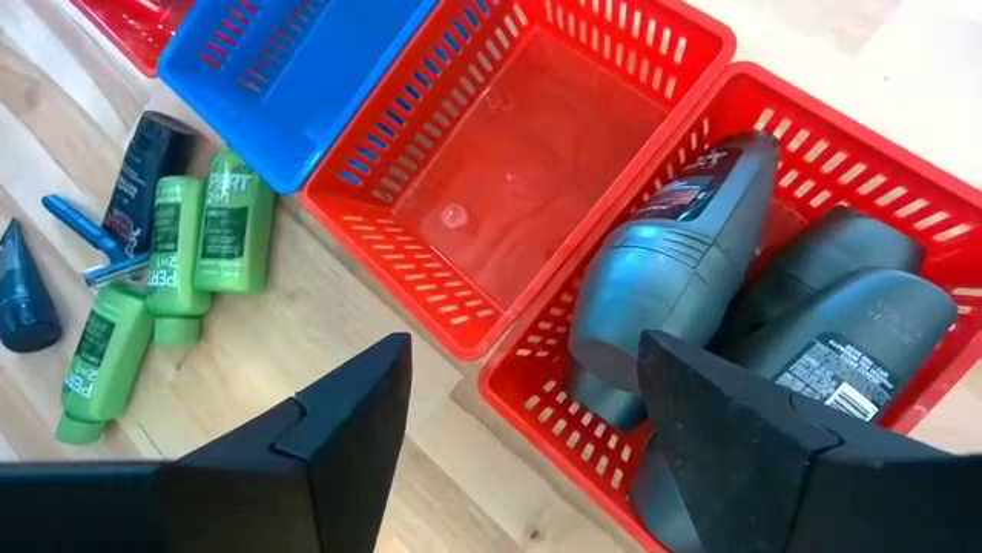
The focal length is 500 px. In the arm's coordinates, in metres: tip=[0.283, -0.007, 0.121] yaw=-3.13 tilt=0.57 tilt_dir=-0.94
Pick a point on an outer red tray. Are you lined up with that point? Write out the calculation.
Outer red tray: pixel (860, 169)
Spot straight below the gripper: (575, 350)
Error right in the picture ≈ 0.092 m
Error up in the picture ≈ 0.061 m
Picture right, in the arm's axes = (cos(yaw), sin(yaw)) = (cos(-3.13), sin(-3.13)) = (-1.000, -0.012)
Picture up, in the arm's axes = (-sin(yaw), cos(yaw)) = (0.012, -1.000)
Move = error right × picture right + error up × picture up = 0.092 × (-1.000, -0.012) + 0.061 × (0.012, -1.000) = (-0.091, -0.062) m
New position = tip + move = (0.283, -0.007) + (-0.091, -0.062) = (0.192, -0.069) m
Length of the move = √((-0.091)² + (-0.062)²) = 0.110 m
Lined up (within 0.02 m)? 0.110 ≥ 0.02, so no
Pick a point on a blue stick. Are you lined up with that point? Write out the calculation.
Blue stick: pixel (77, 215)
Spot straight below the gripper: (575, 350)
Error right in the picture ≈ -0.338 m
Error up in the picture ≈ 0.078 m
Picture right, in the arm's axes = (cos(yaw), sin(yaw)) = (cos(-3.13), sin(-3.13)) = (-1.000, -0.012)
Picture up, in the arm's axes = (-sin(yaw), cos(yaw)) = (0.012, -1.000)
Move = error right × picture right + error up × picture up = -0.338 × (-1.000, -0.012) + 0.078 × (0.012, -1.000) = (0.339, -0.074) m
New position = tip + move = (0.283, -0.007) + (0.339, -0.074) = (0.622, -0.081) m
Length of the move = √(0.339² + (-0.074)²) = 0.347 m
Lined up (within 0.02 m)? 0.347 ≥ 0.02, so no
